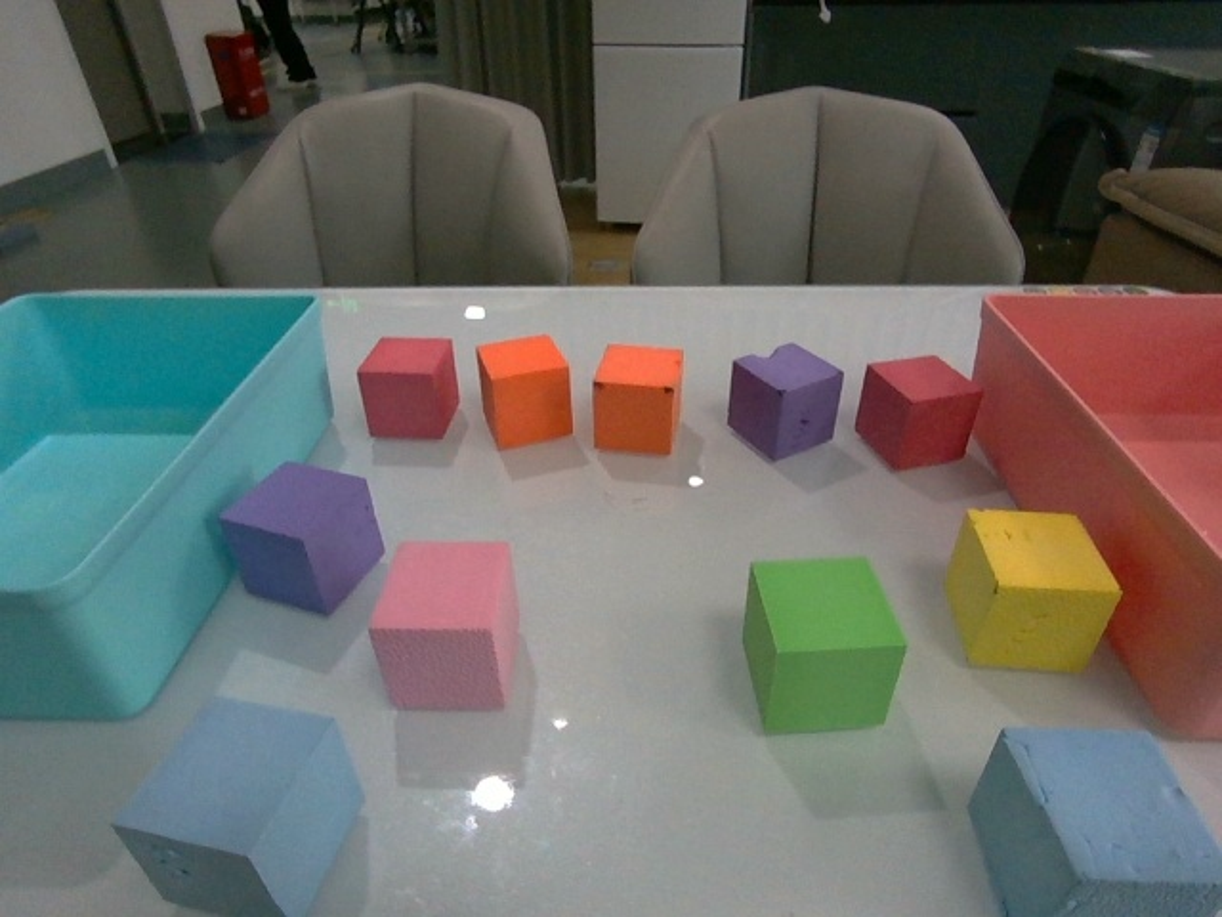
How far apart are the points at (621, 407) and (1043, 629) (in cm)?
29.6
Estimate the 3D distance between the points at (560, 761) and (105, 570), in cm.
22.8
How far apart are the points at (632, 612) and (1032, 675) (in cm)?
22.3
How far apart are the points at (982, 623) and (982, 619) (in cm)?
0.3
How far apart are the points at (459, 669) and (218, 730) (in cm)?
10.3
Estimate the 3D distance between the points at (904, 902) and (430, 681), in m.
0.24
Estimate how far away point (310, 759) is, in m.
0.30
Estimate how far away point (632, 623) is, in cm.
46.7
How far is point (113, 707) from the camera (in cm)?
39.1
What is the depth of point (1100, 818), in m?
0.28
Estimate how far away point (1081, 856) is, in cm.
26.2
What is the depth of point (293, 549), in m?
0.42
